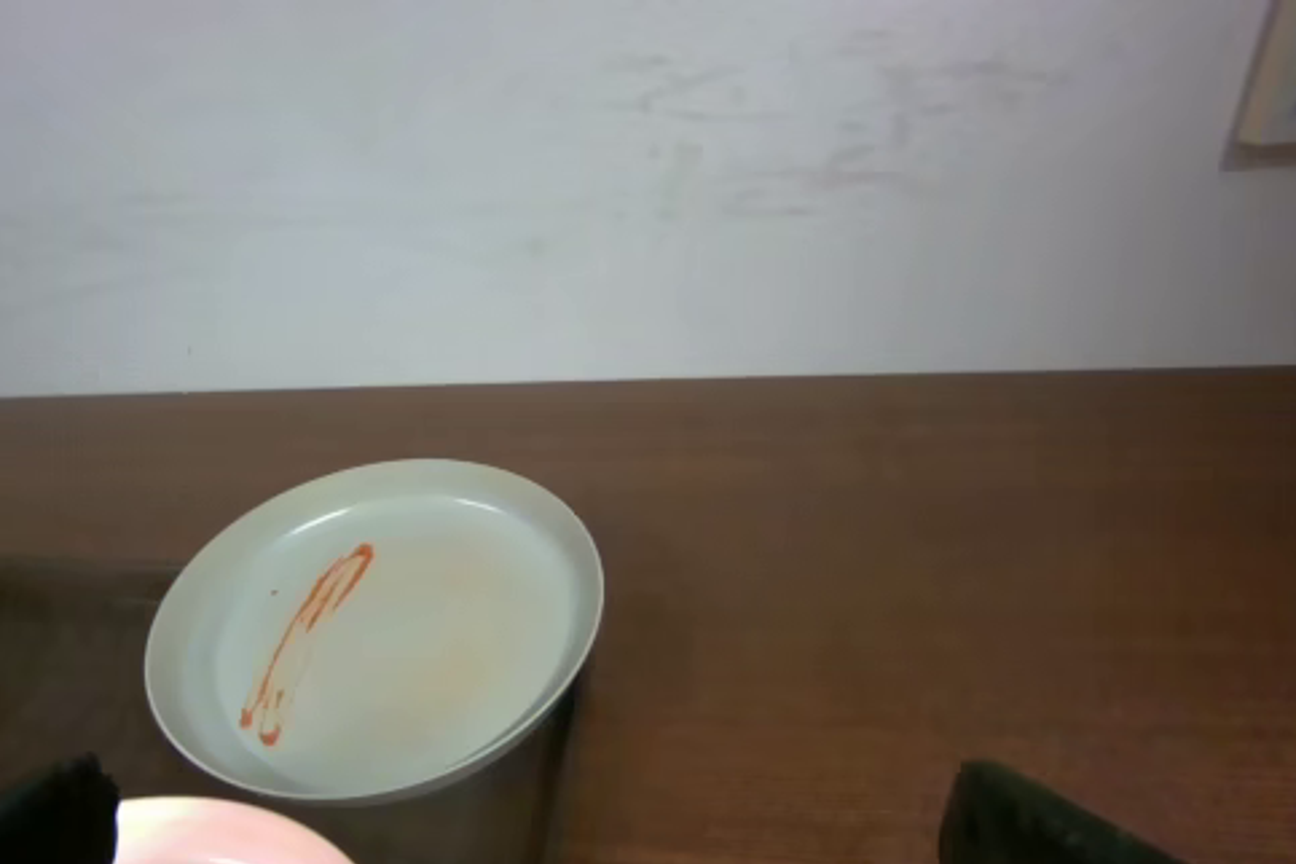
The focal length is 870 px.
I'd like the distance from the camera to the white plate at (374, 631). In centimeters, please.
About 38.4 centimeters
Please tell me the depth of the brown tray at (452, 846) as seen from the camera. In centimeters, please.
About 28.9 centimeters
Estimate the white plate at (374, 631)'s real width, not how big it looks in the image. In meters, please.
About 0.190 meters
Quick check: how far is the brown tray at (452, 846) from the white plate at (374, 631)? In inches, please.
About 4.6 inches
